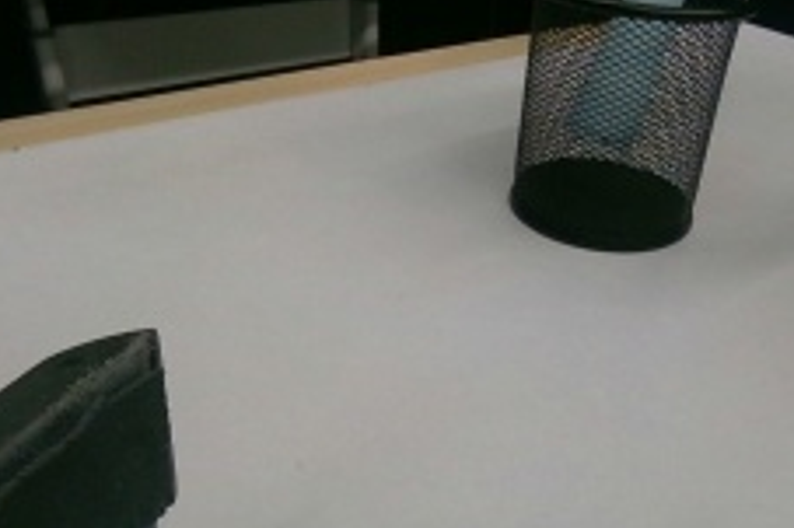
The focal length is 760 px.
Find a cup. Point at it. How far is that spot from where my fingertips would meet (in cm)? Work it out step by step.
Where the fingertips would meet: pixel (536, 358), depth: about 11.4 cm
Cup: pixel (627, 61), depth: about 27.6 cm
Forward = object depth - fingertip depth = 27.6 - 11.4 = 16.2 cm
Right of the fingertips: about 4.7 cm
Down from the fingertips: about -9.7 cm
Straight-line distance = sqrt(forward^2 + right^2 + down^2) = sqrt(16.2^2 + 4.7^2 + (-9.7)^2) = 19.5 cm
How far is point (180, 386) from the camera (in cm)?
23.1
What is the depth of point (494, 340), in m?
0.262
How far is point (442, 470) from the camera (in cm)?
21.2
